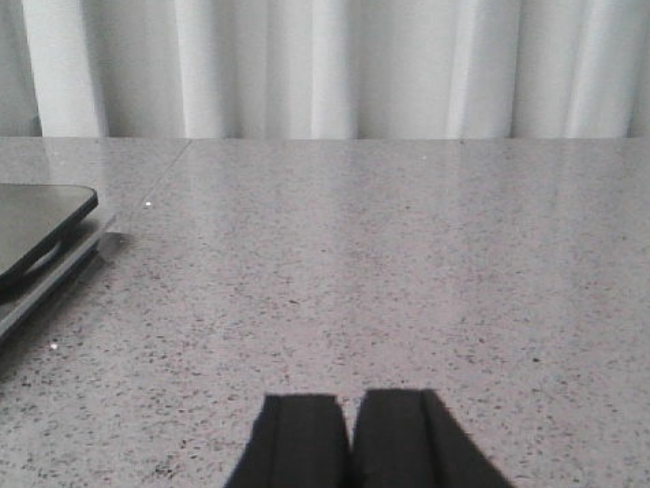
Input: Report the depth value at the surface at (x=82, y=26). Measure in m. Round it. Tell me briefly.
Output: About 0.65 metres from the camera.
Input: Which is the closer of the two, the surface at (x=501, y=313) or the surface at (x=137, y=70)? Tell me briefly.
Output: The surface at (x=501, y=313) is nearer.
Input: Tell me how far into the scene the surface at (x=18, y=459) sits, measured from the camera. Measure in m. Round it. Tell me briefly.
Output: Roughly 0.24 metres from the viewpoint.
Input: Which is the more distant of the surface at (x=189, y=60) and the surface at (x=156, y=453)? Tell me briefly.
Output: It's the surface at (x=189, y=60).
Input: Work out how far the surface at (x=124, y=438) is from the camera's viewpoint. Measure in m. Round it. Tell me briefly.
Output: Looks like 0.25 metres.
Input: Find the real distance, not the image one, between the surface at (x=189, y=60) and the surface at (x=18, y=459). Measure in m. Round it. Tell me briefly.
Output: Straight line: 0.49 metres.
